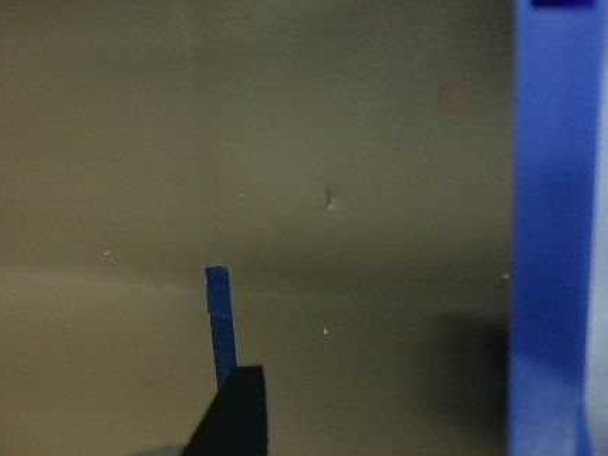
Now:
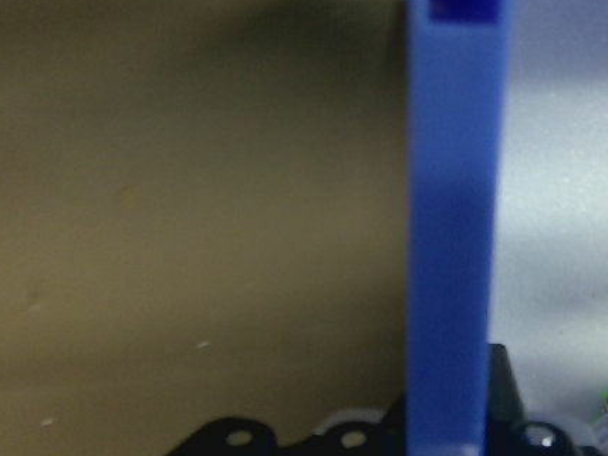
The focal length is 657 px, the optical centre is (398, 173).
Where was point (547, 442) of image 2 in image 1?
on the gripper
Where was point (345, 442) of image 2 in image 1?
on the gripper
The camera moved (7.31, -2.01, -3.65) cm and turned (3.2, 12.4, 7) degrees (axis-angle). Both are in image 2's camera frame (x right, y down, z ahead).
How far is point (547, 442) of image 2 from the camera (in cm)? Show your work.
In image 1: it moves with the camera, so can't triangulate
Estimated depth ≈ 11.0 cm
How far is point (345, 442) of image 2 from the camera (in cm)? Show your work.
In image 1: it moves with the camera, so can't triangulate
Estimated depth ≈ 11.4 cm
